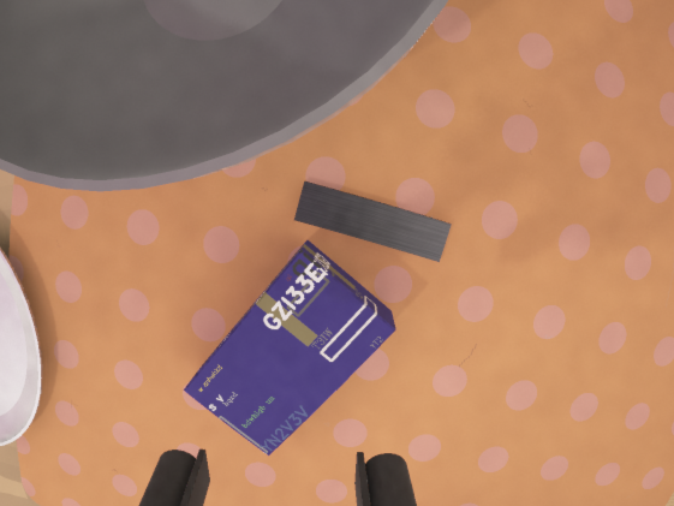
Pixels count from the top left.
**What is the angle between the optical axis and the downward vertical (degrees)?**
11°

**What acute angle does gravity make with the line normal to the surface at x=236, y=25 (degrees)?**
0°

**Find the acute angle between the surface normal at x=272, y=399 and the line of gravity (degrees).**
0°

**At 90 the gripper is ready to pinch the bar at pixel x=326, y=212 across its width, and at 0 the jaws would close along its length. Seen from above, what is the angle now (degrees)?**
15°

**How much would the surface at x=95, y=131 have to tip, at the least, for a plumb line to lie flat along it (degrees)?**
30°

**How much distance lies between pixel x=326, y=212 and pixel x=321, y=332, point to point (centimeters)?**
5cm

